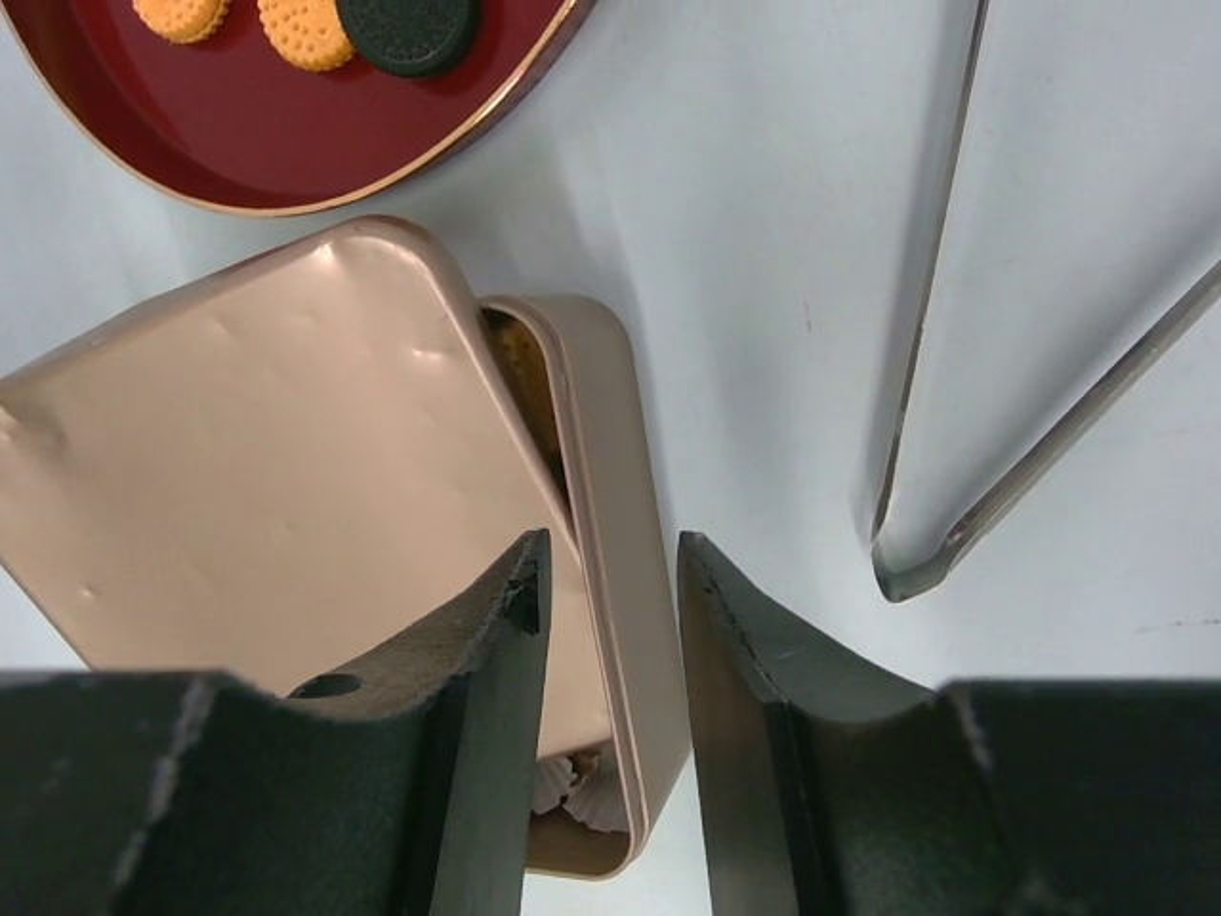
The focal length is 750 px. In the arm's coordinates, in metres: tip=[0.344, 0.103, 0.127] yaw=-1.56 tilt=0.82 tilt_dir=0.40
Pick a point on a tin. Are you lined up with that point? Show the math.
Tin: at (615, 497)
Where the gripper would land if lowered vertically: (742, 468)
Gap right in the picture ≈ -0.030 m
Gap up in the picture ≈ -0.006 m
Picture right, in the arm's axes = (cos(yaw), sin(yaw)) = (cos(-1.56), sin(-1.56)) = (0.011, -1.000)
Picture up, in the arm's axes = (-sin(yaw), cos(yaw)) = (1.000, 0.011)
Move = gap right · picture right + gap up · picture up = -0.030 · (0.011, -1.000) + (-0.006) · (1.000, 0.011) = (-0.006, 0.030) m
Goal = tip + move = (0.344, 0.103) + (-0.006, 0.030) = (0.338, 0.133) m
Distance to move = √((-0.006)² + 0.030²) = 0.031 m
Lined up (within 0.02 m)? 0.031 ≥ 0.02, so no
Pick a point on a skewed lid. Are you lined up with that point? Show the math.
Skewed lid: at (269, 479)
Where the gripper would land if lowered vertically: (742, 468)
Gap right in the picture ≈ -0.120 m
Gap up in the picture ≈ 0.002 m
Picture right, in the arm's axes = (cos(yaw), sin(yaw)) = (cos(-1.56), sin(-1.56)) = (0.011, -1.000)
Picture up, in the arm's axes = (-sin(yaw), cos(yaw)) = (1.000, 0.011)
Move = gap right · picture right + gap up · picture up = -0.120 · (0.011, -1.000) + 0.002 · (1.000, 0.011) = (0.001, 0.120) m
Goal = tip + move = (0.344, 0.103) + (0.001, 0.120) = (0.345, 0.223) m
Distance to move = √(0.001² + 0.120²) = 0.120 m
Lined up (within 0.02 m)? 0.120 ≥ 0.02, so no
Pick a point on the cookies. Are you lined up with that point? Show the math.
Cookies: at (308, 29)
Where the gripper would land if lowered vertically: (742, 468)
Gap right in the picture ≈ -0.151 m
Gap up in the picture ≈ 0.153 m
Picture right, in the arm's axes = (cos(yaw), sin(yaw)) = (cos(-1.56), sin(-1.56)) = (0.011, -1.000)
Picture up, in the arm's axes = (-sin(yaw), cos(yaw)) = (1.000, 0.011)
Move = gap right · picture right + gap up · picture up = -0.151 · (0.011, -1.000) + 0.153 · (1.000, 0.011) = (0.151, 0.153) m
Goal = tip + move = (0.344, 0.103) + (0.151, 0.153) = (0.495, 0.256) m
Distance to move = √(0.151² + 0.153²) = 0.215 m
Lined up (within 0.02 m)? 0.215 ≥ 0.02, so no
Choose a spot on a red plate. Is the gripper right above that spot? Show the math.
Red plate: at (289, 161)
Where the gripper would land if lowered vertically: (742, 468)
Gap right in the picture ≈ -0.177 m
Gap up in the picture ≈ 0.114 m
Picture right, in the arm's axes = (cos(yaw), sin(yaw)) = (cos(-1.56), sin(-1.56)) = (0.011, -1.000)
Picture up, in the arm's axes = (-sin(yaw), cos(yaw)) = (1.000, 0.011)
Move = gap right · picture right + gap up · picture up = -0.177 · (0.011, -1.000) + 0.114 · (1.000, 0.011) = (0.112, 0.178) m
Goal = tip + move = (0.344, 0.103) + (0.112, 0.178) = (0.456, 0.281) m
Distance to move = √(0.112² + 0.178²) = 0.210 m
Lined up (within 0.02 m)? 0.210 ≥ 0.02, so no
